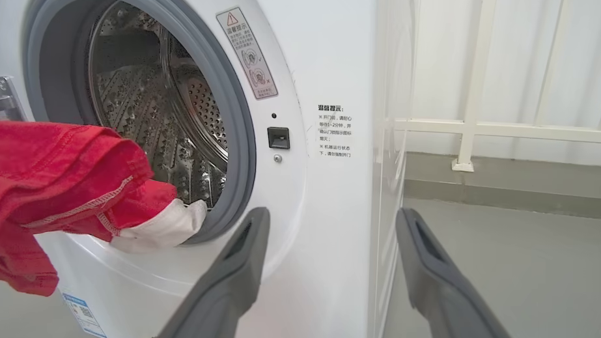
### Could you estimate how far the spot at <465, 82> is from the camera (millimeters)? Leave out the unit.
974

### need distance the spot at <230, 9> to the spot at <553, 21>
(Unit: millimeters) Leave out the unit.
1001

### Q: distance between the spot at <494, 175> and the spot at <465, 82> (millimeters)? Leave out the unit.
318

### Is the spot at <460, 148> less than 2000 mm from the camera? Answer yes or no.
yes

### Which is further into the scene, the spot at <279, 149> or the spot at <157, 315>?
spot at <157, 315>

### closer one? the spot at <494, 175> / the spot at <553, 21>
spot at <553, 21>

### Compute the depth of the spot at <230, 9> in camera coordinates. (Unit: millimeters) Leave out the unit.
273

